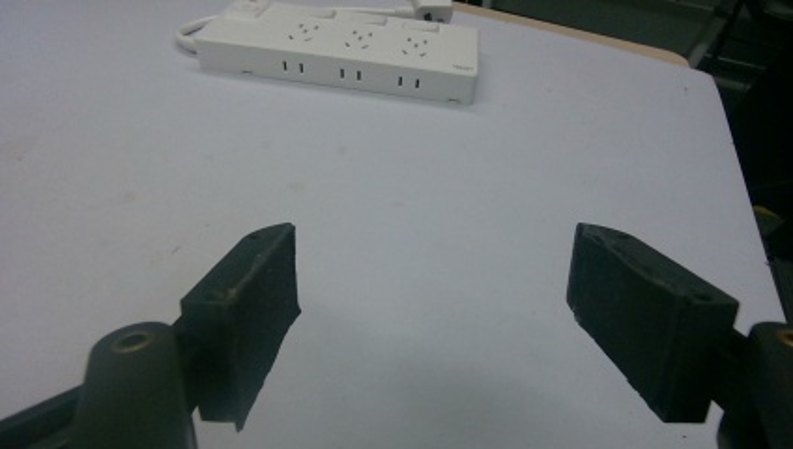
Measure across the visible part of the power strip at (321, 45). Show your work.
Real size ≈ 21.2 cm
Edges: (203, 29), (477, 67)
Apparent size = √((477 - 203)² + (67 - 29)²) = 277 px
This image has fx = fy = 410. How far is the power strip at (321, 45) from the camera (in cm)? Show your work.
Depth = focal length · real size / apparent size = 410 · 21.2 / 277 = 31.4 cm
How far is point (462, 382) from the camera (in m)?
0.160
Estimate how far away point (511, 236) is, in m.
0.215
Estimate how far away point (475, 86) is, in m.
0.324
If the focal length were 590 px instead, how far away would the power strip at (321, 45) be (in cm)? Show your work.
Depth = focal length · real size / apparent size = 590 · 21.2 / 277 = 45.2 cm
